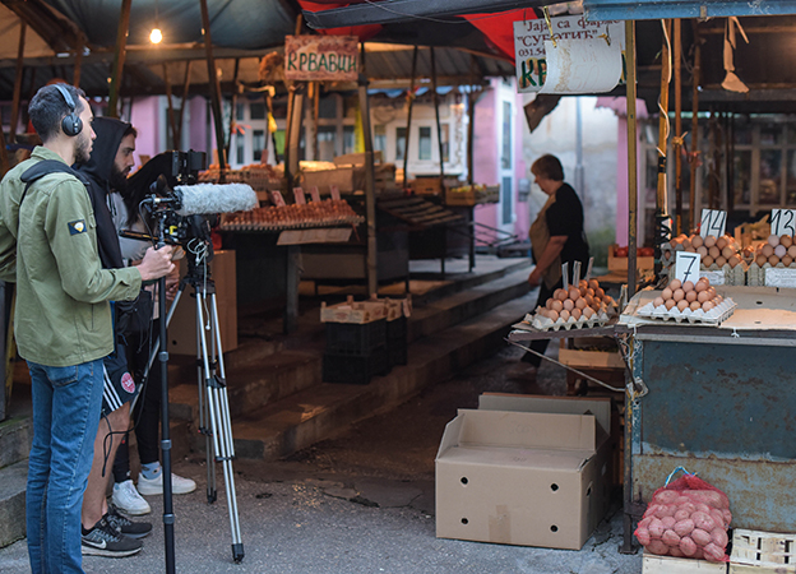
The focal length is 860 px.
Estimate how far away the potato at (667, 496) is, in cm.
377.9
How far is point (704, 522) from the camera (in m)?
3.514
